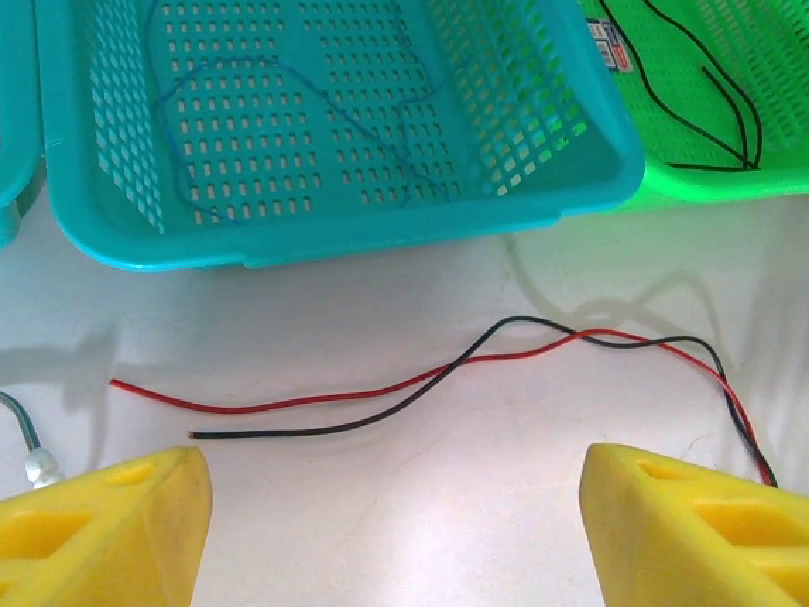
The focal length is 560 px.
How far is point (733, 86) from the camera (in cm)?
46.5
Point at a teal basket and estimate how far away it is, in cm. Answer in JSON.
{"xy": [352, 92], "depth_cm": 37.0}
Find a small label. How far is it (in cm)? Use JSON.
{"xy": [621, 64], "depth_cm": 45.0}
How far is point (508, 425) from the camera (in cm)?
31.7
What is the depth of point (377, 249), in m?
0.222
